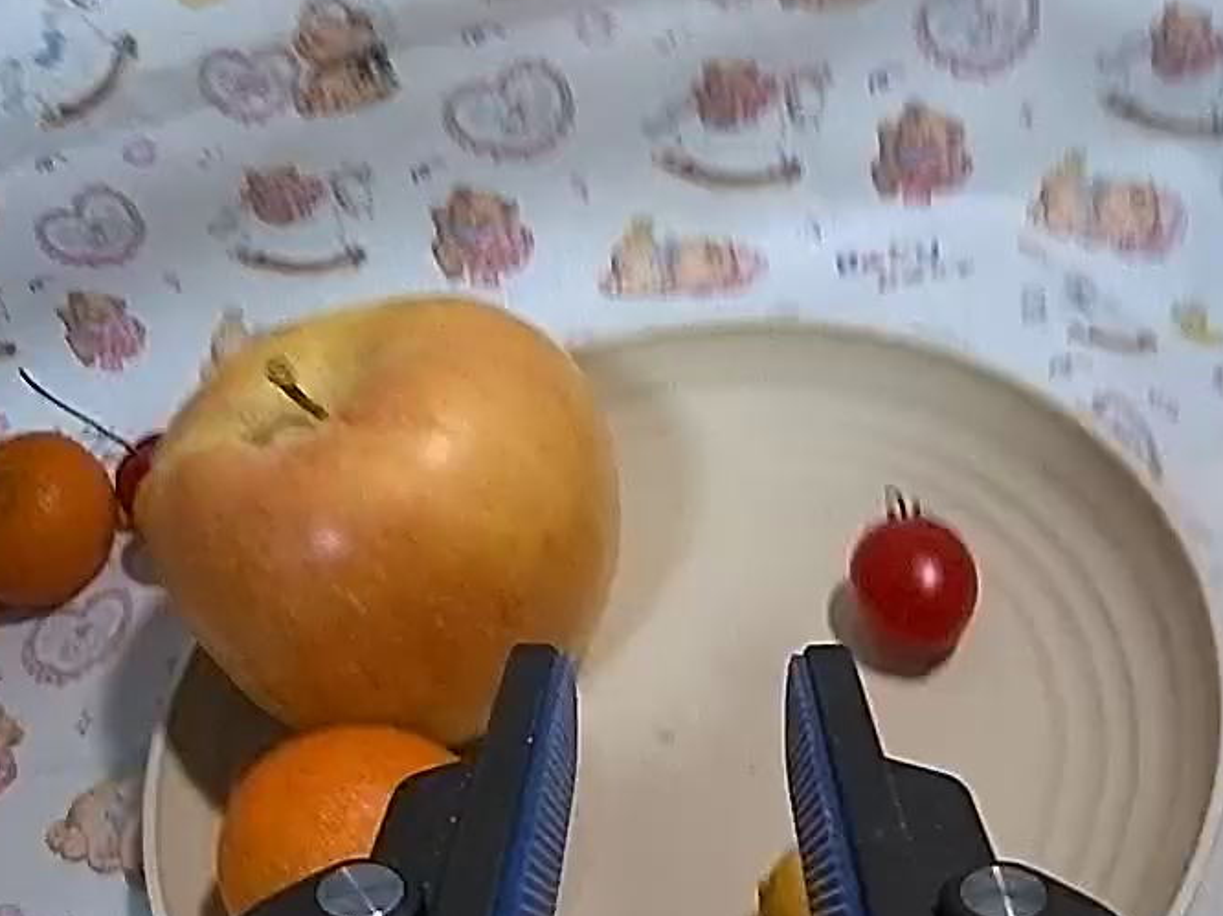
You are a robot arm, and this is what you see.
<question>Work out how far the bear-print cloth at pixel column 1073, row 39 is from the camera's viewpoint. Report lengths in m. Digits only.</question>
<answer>0.296</answer>
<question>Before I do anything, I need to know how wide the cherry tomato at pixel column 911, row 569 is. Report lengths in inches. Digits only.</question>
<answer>1.0</answer>
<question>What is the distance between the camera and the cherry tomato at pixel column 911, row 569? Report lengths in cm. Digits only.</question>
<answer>20.0</answer>
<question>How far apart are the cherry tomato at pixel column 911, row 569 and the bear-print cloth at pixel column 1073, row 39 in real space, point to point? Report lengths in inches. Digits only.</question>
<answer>7.0</answer>
